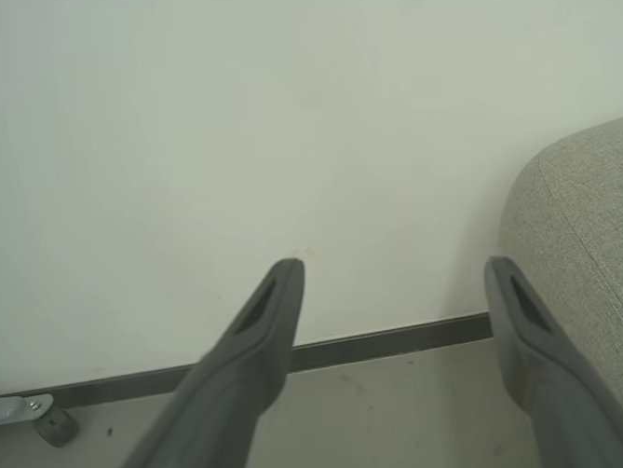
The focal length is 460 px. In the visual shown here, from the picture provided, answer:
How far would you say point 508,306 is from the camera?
0.09 metres

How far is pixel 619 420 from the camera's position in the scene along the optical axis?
0.06 metres

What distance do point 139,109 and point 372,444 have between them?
460 millimetres

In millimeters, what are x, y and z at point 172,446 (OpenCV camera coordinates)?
(-20, 31, 69)

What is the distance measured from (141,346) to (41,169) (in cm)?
27.7

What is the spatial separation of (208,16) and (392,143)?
0.666ft

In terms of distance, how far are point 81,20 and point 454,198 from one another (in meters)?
0.40

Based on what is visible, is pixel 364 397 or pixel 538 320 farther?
pixel 364 397

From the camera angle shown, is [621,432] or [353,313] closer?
[621,432]

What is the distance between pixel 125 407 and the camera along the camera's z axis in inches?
30.20

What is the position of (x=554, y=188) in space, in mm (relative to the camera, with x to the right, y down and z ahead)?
(187, -37, 327)

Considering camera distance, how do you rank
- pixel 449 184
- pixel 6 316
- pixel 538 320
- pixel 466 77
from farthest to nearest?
pixel 6 316 > pixel 449 184 > pixel 466 77 > pixel 538 320

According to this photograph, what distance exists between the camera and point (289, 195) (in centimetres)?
53.6

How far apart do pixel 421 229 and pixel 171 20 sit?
1.060 feet

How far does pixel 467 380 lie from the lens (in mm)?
576

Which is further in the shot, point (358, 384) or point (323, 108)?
point (358, 384)

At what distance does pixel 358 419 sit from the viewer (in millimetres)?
594

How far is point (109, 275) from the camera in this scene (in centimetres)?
64.1

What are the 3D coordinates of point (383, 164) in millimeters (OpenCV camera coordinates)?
(78, -76, 494)

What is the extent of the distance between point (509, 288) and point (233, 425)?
0.06 m

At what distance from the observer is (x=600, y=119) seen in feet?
1.38

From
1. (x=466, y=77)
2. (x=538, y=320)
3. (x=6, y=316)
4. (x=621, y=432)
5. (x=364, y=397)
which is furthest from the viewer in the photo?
(x=6, y=316)

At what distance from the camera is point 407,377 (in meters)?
0.61
